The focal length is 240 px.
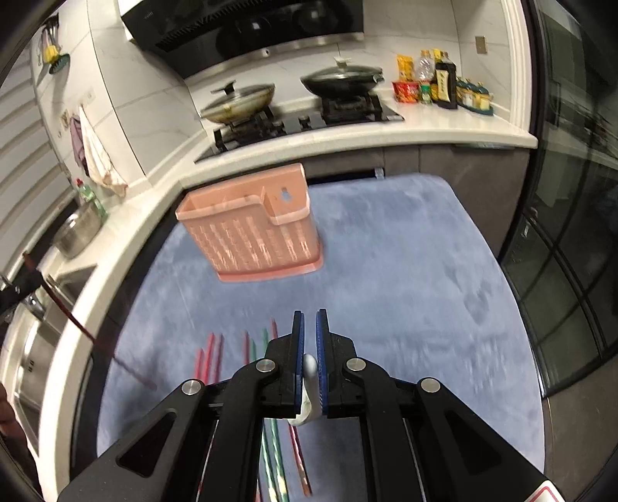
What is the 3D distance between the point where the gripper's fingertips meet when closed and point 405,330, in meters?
0.195

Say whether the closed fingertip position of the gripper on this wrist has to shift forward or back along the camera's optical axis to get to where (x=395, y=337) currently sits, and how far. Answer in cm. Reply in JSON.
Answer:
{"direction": "forward", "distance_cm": 14.4}

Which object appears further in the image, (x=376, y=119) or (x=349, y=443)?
(x=376, y=119)

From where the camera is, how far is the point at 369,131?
2.015 ft

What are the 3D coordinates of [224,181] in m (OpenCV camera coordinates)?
(-0.286, -0.259, 0.733)

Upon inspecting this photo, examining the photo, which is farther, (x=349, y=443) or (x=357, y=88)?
(x=357, y=88)

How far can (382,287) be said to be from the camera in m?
0.326

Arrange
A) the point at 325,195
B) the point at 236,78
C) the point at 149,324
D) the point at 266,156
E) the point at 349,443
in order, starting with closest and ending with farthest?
1. the point at 349,443
2. the point at 149,324
3. the point at 325,195
4. the point at 266,156
5. the point at 236,78

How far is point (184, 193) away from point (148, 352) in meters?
0.608

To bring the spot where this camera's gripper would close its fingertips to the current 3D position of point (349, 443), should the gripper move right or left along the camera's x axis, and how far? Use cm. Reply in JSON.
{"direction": "right", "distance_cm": 4.0}

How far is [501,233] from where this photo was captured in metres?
0.852

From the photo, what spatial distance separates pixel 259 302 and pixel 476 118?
989 mm

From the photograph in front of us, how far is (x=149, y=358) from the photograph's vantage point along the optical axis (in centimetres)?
31.8

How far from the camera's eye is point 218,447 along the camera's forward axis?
1.48 inches

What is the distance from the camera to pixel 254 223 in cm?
30.5

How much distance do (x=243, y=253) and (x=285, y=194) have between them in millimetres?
108

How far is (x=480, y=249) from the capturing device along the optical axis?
0.326 metres

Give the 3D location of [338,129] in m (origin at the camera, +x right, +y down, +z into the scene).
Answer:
(0.086, -0.406, 0.668)

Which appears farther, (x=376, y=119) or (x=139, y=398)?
(x=376, y=119)

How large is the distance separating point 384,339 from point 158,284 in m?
0.447

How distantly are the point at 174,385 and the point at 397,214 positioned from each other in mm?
477

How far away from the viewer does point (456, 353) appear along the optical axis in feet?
0.771

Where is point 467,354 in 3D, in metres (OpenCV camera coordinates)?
(0.191, 0.115, 0.230)

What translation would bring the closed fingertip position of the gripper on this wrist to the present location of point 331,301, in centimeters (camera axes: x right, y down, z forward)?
(2.9, 2.1, 20.0)

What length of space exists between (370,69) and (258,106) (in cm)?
44.8

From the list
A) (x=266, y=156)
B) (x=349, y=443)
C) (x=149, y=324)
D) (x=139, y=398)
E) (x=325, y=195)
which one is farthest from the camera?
(x=266, y=156)

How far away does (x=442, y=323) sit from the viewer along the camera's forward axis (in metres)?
0.267
